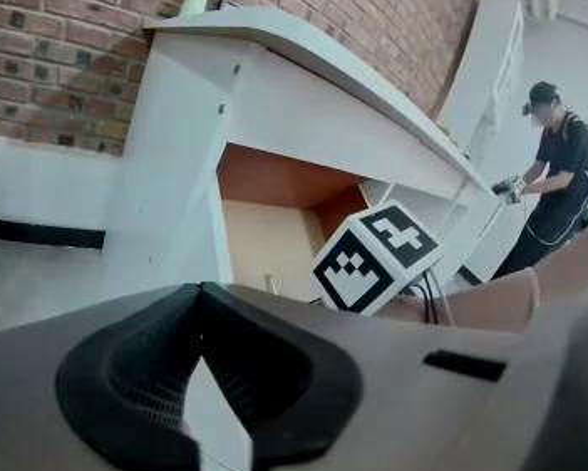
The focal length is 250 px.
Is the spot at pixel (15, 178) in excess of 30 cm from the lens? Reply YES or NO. YES
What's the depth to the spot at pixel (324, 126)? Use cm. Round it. 23 cm
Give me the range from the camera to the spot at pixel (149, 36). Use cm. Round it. 42 cm
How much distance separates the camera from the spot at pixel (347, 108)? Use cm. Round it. 23 cm
